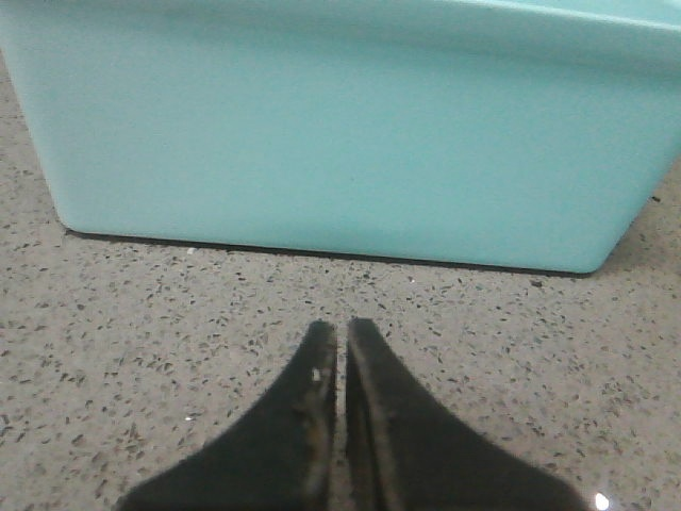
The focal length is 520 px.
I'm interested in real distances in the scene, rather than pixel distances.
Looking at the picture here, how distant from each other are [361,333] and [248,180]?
98 millimetres

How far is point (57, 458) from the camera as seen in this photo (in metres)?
0.137

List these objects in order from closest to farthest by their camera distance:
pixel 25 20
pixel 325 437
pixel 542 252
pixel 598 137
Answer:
pixel 325 437 → pixel 25 20 → pixel 598 137 → pixel 542 252

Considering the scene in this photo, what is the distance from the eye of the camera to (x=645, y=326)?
20.8 centimetres

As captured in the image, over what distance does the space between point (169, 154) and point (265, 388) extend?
0.084 metres

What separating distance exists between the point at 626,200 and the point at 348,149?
106 millimetres

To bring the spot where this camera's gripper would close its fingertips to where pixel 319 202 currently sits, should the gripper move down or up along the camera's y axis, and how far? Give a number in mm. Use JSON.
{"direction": "up", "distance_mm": 45}

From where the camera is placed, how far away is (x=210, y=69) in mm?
159

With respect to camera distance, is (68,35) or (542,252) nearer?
(68,35)

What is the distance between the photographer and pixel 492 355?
18.5cm

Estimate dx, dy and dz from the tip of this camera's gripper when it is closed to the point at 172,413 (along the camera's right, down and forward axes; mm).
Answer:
(-48, 18, 35)

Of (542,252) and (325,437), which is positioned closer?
(325,437)

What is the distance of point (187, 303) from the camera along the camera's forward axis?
0.186 m

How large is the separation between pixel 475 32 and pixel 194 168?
0.101 m

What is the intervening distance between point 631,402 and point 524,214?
73mm

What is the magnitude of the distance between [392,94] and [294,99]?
1.22 inches

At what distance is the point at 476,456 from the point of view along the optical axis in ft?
0.203

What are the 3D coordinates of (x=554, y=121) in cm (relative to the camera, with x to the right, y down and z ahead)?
(7.0, -3.7, 17.4)

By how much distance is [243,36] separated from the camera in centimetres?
15.3

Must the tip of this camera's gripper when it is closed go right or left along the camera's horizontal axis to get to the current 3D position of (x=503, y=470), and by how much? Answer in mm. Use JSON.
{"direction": "right", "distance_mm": 18}

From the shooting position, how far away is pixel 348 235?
20.6cm

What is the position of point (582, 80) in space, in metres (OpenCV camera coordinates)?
(0.075, -0.048, 0.165)

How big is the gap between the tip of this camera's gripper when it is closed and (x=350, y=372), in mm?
15

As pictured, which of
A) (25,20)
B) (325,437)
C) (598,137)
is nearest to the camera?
(325,437)

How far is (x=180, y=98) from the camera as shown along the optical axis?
0.165 m

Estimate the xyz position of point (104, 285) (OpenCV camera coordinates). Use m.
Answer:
(-0.084, 0.018, 0.187)
